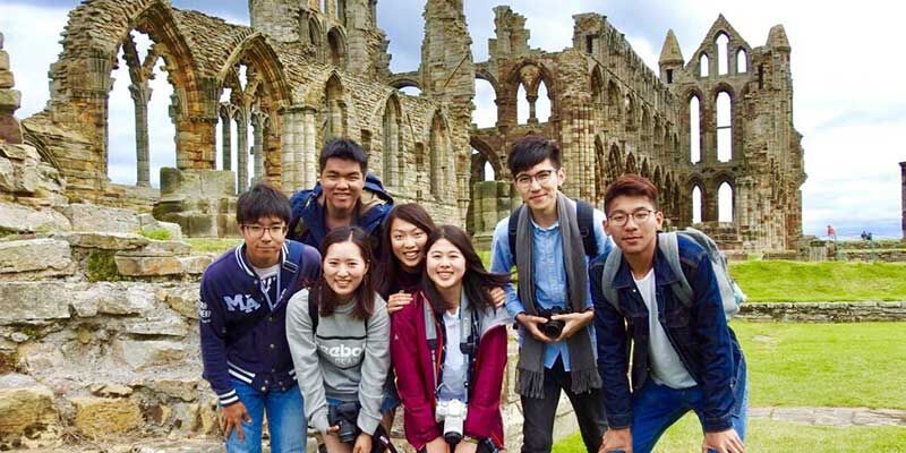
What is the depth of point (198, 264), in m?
5.977
